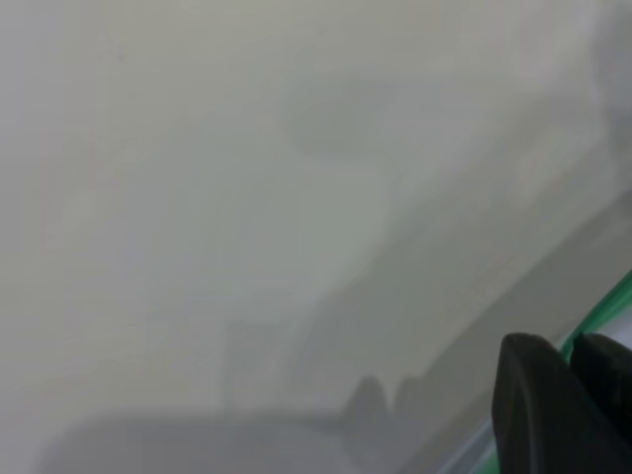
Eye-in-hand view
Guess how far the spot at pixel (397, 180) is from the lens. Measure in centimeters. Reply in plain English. Looking through the camera, the spot at pixel (397, 180) is about 22.0 cm away.
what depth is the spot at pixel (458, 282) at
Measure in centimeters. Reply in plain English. From the viewpoint of this photo, the spot at pixel (458, 282) is 21.2 cm away.
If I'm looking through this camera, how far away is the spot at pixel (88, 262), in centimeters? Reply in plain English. From the lens, the spot at pixel (88, 262) is about 19.9 cm away.
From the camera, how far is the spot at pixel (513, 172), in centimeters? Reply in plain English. The spot at pixel (513, 172) has a depth from the camera of 23.1 cm.
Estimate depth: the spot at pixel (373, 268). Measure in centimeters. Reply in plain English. Relative to the camera, the spot at pixel (373, 268) sits at a depth of 21.3 cm.
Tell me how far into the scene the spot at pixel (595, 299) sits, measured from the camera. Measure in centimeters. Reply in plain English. The depth at the spot at pixel (595, 299) is 22.2 cm.
